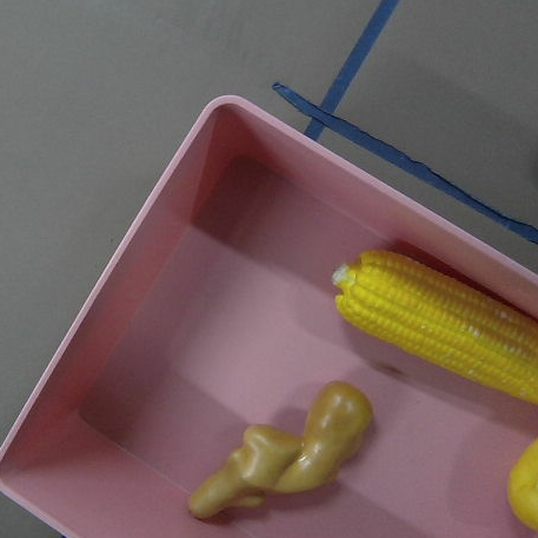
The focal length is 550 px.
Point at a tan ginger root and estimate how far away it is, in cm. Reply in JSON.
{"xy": [278, 462], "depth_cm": 33.8}
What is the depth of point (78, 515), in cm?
29.9
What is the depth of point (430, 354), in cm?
32.2
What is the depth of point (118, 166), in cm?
37.6
